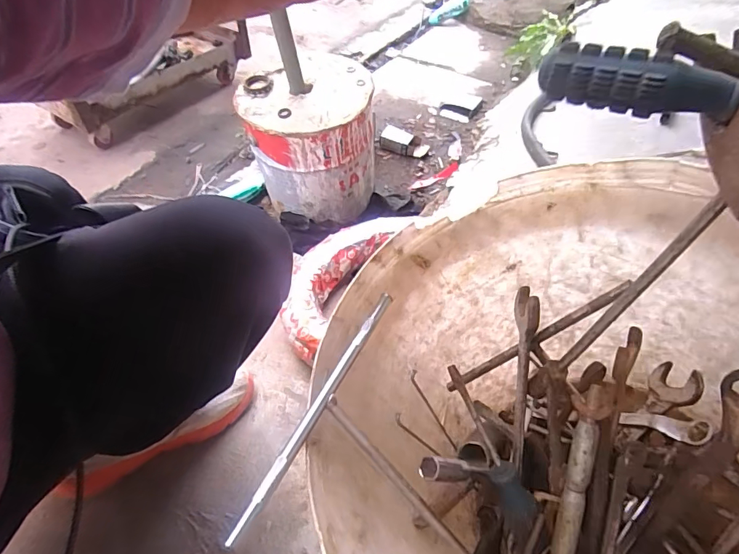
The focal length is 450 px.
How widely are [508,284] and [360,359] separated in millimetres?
156

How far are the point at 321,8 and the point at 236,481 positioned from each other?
86.48 inches

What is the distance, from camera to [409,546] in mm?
315

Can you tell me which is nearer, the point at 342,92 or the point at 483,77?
the point at 342,92

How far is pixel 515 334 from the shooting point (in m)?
0.460

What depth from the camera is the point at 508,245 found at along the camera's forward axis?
0.359 m

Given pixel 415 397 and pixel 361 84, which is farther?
pixel 361 84

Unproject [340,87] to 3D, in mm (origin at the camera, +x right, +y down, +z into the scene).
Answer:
(-63, -406, 957)

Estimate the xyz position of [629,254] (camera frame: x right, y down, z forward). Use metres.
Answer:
(0.195, -0.017, 0.335)

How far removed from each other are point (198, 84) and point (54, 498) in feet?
4.530

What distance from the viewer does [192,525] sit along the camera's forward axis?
56.1cm

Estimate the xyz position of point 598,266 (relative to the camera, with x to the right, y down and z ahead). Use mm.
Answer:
(186, -9, 363)

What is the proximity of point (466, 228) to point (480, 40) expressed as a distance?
1.958 m

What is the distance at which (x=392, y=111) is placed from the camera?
1.568 metres

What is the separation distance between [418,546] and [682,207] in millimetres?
292

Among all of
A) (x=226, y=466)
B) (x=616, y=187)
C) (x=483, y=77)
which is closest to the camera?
(x=616, y=187)

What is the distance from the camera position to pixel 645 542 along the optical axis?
0.385 m

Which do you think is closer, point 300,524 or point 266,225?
point 266,225

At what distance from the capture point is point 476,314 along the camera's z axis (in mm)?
417

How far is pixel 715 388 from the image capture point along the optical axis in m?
0.408

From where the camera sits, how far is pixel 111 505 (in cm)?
59.8

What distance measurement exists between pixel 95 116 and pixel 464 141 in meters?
1.126

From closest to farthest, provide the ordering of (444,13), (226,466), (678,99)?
(678,99), (226,466), (444,13)
